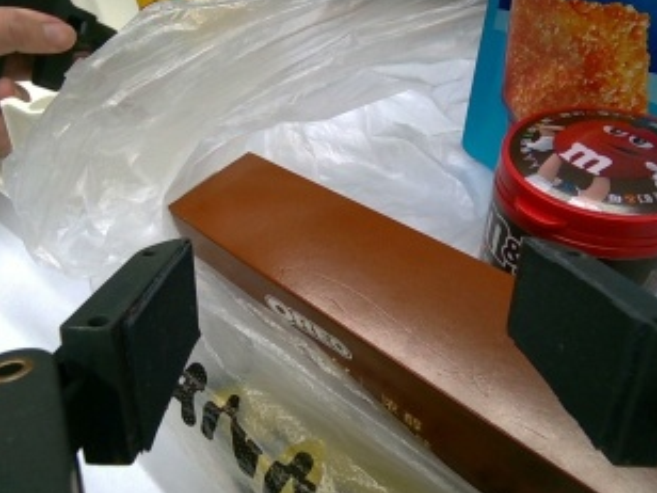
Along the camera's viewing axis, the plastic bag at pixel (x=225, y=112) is 22.2 cm out.
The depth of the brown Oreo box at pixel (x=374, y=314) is 14.2 cm.
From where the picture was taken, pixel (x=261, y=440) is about 12.7 cm away.
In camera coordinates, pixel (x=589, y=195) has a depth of 14.0 cm.
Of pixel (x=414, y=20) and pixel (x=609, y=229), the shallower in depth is pixel (x=609, y=229).
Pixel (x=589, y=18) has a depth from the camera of 17.1 cm.
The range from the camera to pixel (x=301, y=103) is 23.0 cm.
